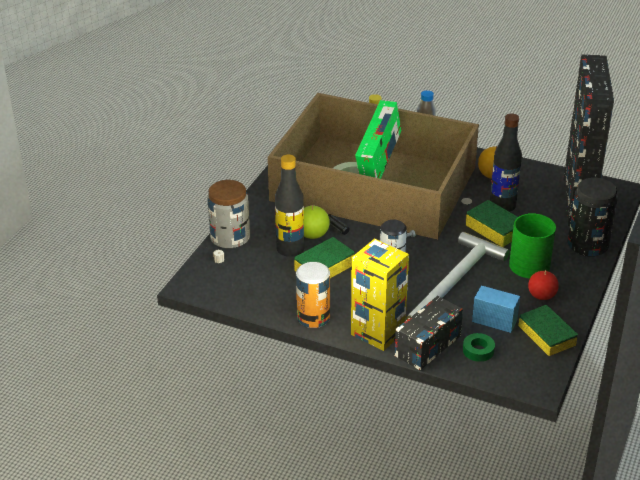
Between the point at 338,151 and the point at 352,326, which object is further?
the point at 338,151

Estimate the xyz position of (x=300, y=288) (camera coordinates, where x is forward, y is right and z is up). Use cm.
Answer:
(230.5, -3.8, -9.4)

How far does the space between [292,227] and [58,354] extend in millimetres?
1164

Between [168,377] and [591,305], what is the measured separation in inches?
52.57

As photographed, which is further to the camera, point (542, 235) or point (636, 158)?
point (636, 158)

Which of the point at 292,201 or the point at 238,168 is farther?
the point at 238,168

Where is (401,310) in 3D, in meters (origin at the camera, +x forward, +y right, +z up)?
(2.297, 0.158, -0.136)

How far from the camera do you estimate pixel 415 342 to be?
222.8 cm

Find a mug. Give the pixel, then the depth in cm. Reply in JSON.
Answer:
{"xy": [532, 244], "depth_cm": 242.5}

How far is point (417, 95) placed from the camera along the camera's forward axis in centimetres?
449.9

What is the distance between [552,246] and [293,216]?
540mm

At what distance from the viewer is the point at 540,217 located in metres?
2.479

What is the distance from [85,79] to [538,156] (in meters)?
1.766

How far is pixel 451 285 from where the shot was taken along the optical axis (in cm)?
243.4

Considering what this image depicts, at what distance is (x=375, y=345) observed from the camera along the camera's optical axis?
2310 millimetres

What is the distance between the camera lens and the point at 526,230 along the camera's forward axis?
8.214 ft

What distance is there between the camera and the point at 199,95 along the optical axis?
177.51 inches

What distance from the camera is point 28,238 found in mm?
3801
